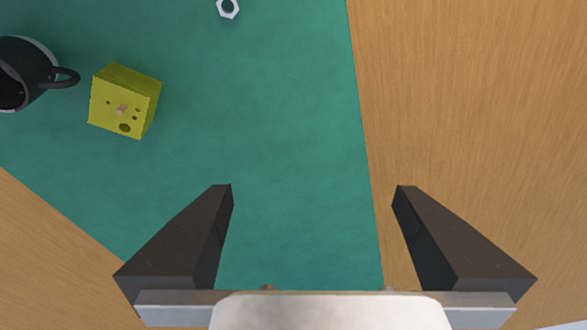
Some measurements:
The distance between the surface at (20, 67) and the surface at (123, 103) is 10.9 centimetres.
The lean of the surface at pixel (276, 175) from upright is 90 deg.
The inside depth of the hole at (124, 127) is 1.6 centimetres.
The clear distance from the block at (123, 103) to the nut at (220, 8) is 14.0 centimetres.
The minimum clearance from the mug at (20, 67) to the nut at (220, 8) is 21.0 centimetres.
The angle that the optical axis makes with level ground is 51 deg.
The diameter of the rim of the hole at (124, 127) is 1.6 centimetres.
